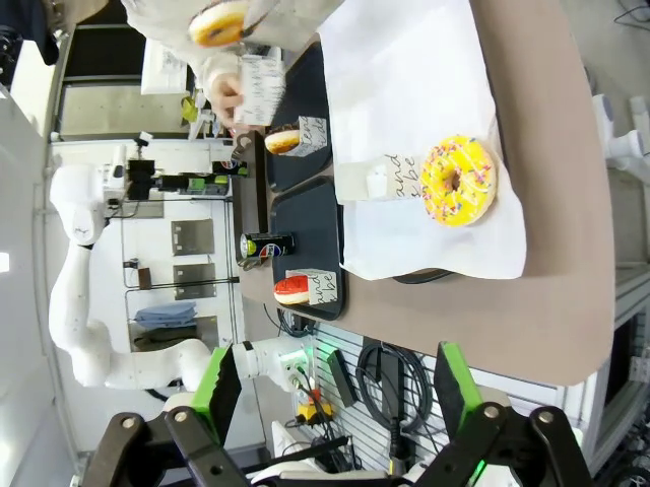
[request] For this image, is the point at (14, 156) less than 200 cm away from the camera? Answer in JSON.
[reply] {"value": false}
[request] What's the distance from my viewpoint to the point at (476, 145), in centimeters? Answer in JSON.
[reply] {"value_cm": 29.6}
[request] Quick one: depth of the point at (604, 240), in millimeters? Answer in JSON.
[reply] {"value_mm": 232}
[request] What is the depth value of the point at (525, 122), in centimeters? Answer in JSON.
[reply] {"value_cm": 28.3}
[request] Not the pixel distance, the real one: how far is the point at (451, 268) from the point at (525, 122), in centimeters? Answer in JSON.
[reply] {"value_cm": 15.7}
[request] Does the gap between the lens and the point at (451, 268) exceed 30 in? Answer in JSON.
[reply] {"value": false}
